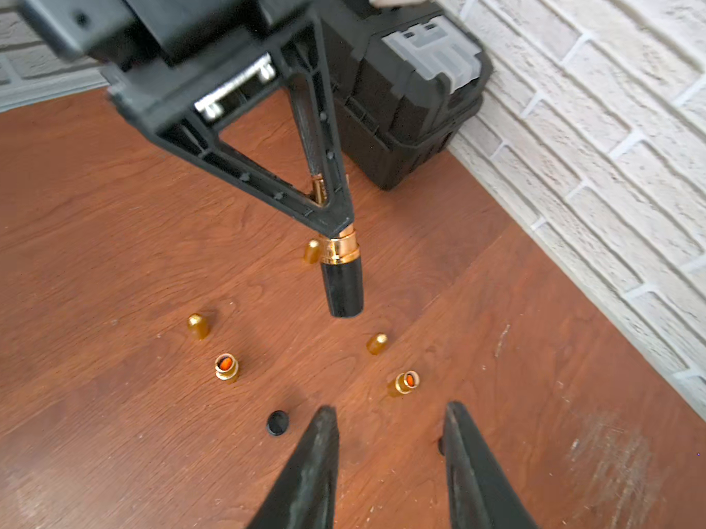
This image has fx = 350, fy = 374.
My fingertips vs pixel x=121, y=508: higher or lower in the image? Higher.
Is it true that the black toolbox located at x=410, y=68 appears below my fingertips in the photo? No.
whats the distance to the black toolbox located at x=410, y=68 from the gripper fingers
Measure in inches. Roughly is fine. About 16 in.
